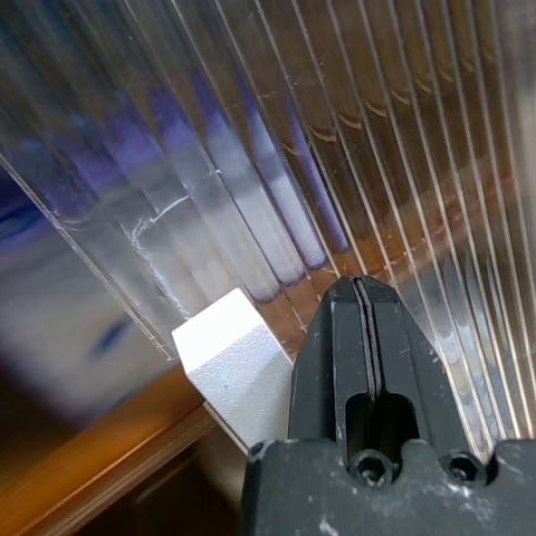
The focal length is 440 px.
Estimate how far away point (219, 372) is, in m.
0.092
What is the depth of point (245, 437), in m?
0.094
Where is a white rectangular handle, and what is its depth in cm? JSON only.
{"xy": [232, 362], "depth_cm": 9.2}
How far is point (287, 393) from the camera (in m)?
0.095
